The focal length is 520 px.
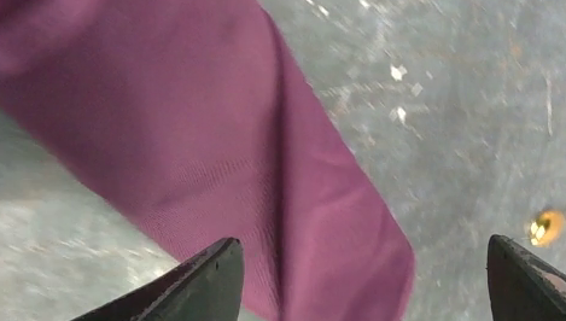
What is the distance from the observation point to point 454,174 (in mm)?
347

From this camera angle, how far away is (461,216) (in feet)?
1.224

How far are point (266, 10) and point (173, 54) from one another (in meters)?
0.047

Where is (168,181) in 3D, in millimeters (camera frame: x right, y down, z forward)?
(-38, 7, 187)

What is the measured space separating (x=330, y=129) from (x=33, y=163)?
0.114 meters

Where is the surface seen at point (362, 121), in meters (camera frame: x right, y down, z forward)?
(0.041, -0.020, 0.265)

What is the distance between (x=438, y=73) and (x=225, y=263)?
21.4cm

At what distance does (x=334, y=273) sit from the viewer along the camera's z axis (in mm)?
241

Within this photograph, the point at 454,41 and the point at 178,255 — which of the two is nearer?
the point at 178,255

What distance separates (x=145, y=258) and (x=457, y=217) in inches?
9.62

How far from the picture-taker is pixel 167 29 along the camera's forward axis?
0.171m

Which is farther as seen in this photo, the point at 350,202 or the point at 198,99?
the point at 350,202

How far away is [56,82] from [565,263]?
0.650 meters

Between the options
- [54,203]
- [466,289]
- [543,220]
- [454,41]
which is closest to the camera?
[54,203]

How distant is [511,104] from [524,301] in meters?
0.306

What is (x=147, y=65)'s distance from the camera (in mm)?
170

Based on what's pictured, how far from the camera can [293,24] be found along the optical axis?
219 millimetres

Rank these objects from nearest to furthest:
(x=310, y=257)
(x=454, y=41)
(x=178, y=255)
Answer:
1. (x=178, y=255)
2. (x=310, y=257)
3. (x=454, y=41)

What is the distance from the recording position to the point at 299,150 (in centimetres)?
21.2

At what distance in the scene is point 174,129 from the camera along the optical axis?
0.184 meters

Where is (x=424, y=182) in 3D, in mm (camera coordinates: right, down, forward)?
(90, 14, 323)

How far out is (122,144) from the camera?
0.568 feet
